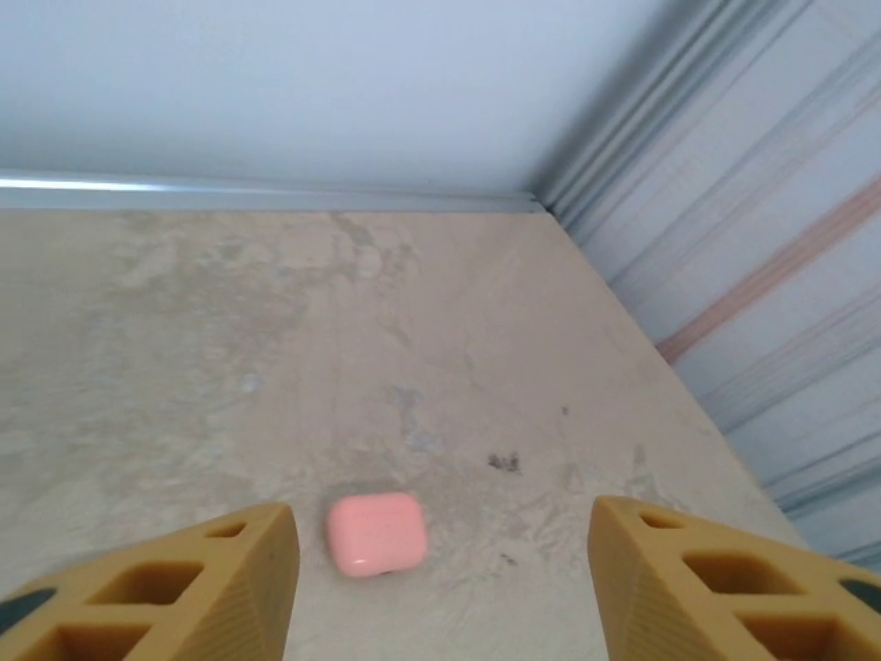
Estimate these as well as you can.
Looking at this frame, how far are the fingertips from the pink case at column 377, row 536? Roughly 9 in.
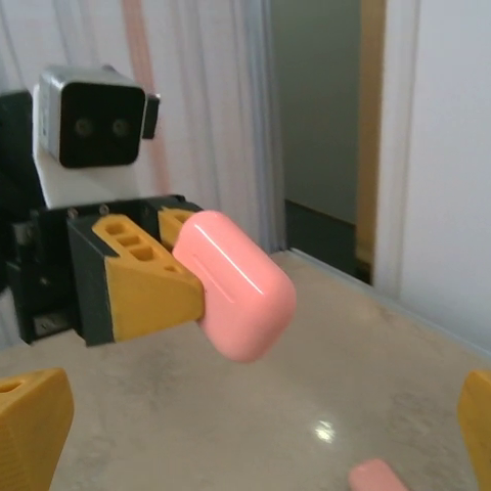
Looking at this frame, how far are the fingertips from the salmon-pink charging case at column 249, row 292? Roughly 2 in.
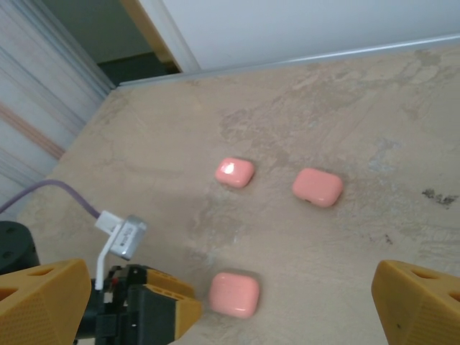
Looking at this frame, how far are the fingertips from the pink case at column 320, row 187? Roughly 11 in.
